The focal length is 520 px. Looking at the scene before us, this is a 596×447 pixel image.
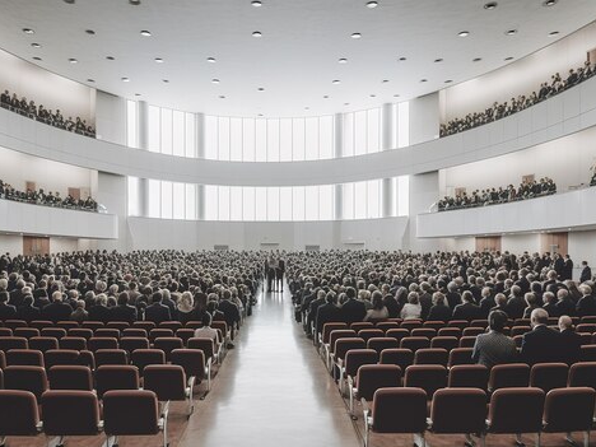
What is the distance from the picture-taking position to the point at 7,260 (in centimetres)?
2163

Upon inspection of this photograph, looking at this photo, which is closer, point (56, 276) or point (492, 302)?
point (492, 302)

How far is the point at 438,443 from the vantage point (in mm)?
5753

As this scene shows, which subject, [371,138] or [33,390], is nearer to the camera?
[33,390]

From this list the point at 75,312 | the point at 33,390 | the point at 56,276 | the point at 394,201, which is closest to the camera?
the point at 33,390

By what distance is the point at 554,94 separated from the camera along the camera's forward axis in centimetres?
2476

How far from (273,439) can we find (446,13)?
20.3m

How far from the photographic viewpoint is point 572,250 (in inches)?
997

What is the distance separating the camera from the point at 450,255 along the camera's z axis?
2805cm

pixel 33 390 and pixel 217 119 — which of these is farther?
pixel 217 119

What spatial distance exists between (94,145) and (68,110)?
119 inches

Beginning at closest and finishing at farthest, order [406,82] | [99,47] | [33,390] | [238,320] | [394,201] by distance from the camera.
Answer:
[33,390] → [238,320] → [99,47] → [406,82] → [394,201]

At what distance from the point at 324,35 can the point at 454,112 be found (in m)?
14.7

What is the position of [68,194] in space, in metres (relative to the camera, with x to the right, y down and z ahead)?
(-15.33, -1.96, 34.23)

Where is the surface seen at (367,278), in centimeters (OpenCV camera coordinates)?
(234, 185, 1787)

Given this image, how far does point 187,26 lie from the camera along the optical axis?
22.9 metres

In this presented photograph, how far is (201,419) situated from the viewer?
6492 millimetres

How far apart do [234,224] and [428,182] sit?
17.0m

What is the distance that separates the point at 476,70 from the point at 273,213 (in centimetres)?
2148

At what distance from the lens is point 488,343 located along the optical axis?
633cm

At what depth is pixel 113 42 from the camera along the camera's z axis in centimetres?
2492

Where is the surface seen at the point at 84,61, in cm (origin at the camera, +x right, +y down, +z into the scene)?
(-1162, -881, 2801)

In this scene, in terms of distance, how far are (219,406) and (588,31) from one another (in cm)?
2616
